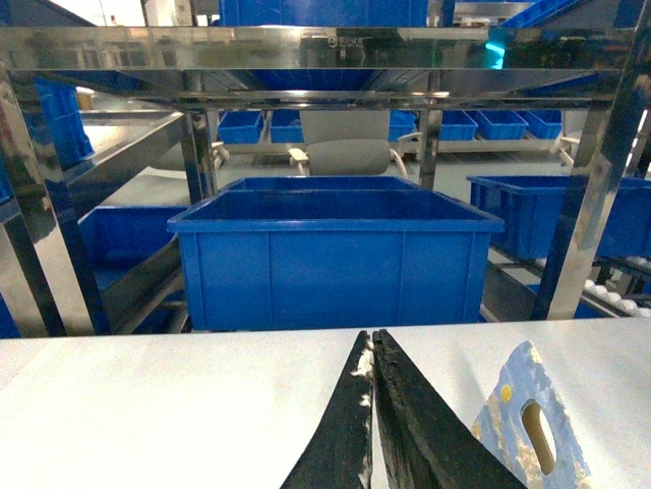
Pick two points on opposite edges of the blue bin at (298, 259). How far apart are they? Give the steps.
Real size ~ 44.2 cm
Edges: (182, 260), (486, 258)
Size in the image = sqrt((486 - 182)**2 + (260 - 258)**2) = 304 px
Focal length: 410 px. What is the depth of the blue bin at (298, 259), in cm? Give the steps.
Distance from the camera = focal length * real size / size in the image = 410 * 44.2 / 304 = 59.6 cm
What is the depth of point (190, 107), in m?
0.917
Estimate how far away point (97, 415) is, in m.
0.423
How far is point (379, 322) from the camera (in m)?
0.626
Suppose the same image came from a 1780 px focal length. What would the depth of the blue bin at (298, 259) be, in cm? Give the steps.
Distance from the camera = focal length * real size / size in the image = 1780 * 44.2 / 304 = 258.8 cm
